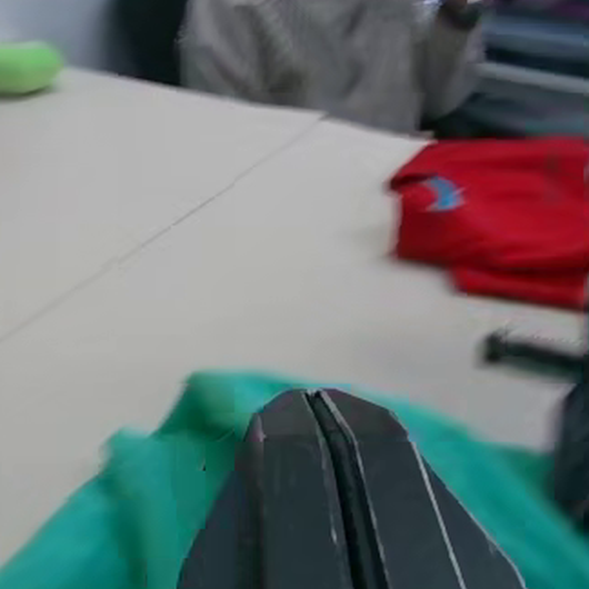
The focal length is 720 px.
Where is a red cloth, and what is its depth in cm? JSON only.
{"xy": [508, 213], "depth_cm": 47.8}
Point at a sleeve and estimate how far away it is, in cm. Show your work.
Location: (220, 35)
Endpoints: (180, 44), (260, 33)
Span in pixels = sqrt((260 - 180)^2 + (44 - 33)^2) = 81 px
Actual span: about 10.7 cm
Distance = focal length * actual span / span in pixels = 720 * 10.7 / 81 = 95.1 cm
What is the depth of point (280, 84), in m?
0.948
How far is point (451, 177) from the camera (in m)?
0.525
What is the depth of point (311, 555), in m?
0.063
